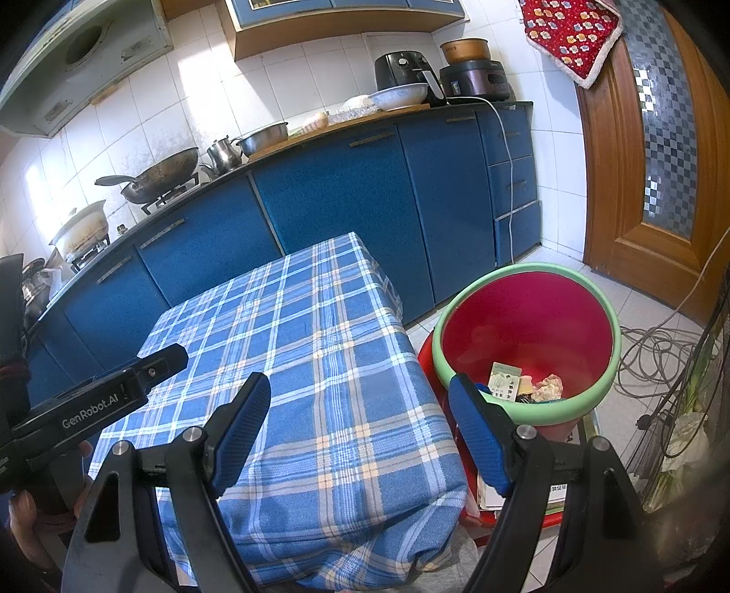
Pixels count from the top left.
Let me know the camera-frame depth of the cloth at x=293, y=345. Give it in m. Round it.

Approximately 0.35 meters.

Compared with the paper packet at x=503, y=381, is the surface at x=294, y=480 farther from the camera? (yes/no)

No.

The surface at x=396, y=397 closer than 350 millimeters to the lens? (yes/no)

Yes.

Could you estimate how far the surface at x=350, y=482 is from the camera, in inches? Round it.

Close to 7 inches.

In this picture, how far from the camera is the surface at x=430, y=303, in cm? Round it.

About 112 centimeters.

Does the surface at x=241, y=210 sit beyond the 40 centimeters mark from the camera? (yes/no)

Yes.

